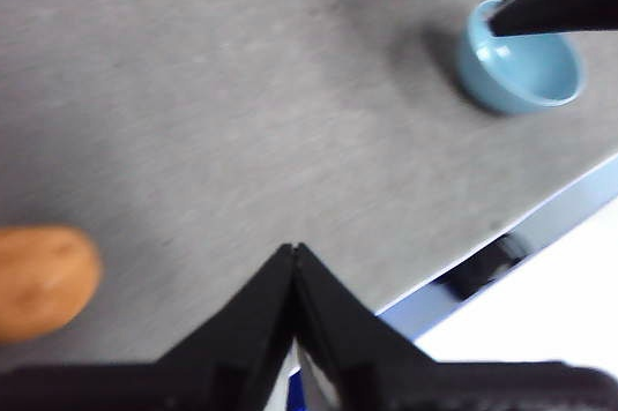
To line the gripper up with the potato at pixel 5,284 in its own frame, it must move 8.7 centimetres down.
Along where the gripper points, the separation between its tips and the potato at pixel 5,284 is 12.7 centimetres.
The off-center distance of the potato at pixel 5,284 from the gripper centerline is 15.0 centimetres to the left.
